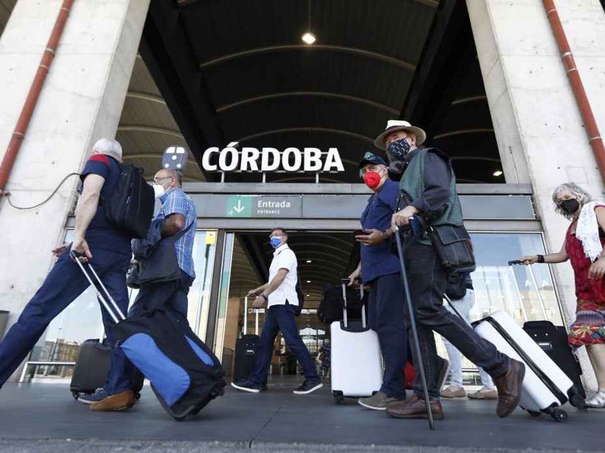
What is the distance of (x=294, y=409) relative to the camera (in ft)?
9.61

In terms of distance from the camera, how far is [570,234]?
10.9 feet

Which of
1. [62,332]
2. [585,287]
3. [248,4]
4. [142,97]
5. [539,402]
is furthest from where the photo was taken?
[142,97]

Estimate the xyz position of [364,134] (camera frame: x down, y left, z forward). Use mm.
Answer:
(-3623, -2463, 16037)

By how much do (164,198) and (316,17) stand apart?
34.9 feet

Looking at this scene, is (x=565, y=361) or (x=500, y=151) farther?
(x=500, y=151)

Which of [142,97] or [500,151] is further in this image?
[142,97]

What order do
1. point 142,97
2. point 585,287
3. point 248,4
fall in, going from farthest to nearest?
point 142,97
point 248,4
point 585,287

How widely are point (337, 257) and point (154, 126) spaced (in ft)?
41.1

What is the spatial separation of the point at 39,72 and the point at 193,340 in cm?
703

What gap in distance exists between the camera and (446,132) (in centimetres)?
1566

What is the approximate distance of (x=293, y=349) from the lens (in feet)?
15.5

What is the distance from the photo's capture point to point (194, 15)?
37.9 ft

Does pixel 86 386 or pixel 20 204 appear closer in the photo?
pixel 86 386

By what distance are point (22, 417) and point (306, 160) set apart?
22.6 feet

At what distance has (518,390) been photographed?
223 cm

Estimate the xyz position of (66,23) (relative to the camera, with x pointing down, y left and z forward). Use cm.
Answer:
(-390, 453, 797)

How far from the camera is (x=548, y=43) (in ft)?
24.8

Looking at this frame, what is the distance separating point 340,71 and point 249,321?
872cm

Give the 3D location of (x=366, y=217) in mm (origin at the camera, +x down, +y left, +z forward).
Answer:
(-82, -558, 3520)

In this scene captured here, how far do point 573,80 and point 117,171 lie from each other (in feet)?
24.8

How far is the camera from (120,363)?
2900 millimetres

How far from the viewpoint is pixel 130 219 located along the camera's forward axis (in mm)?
2877
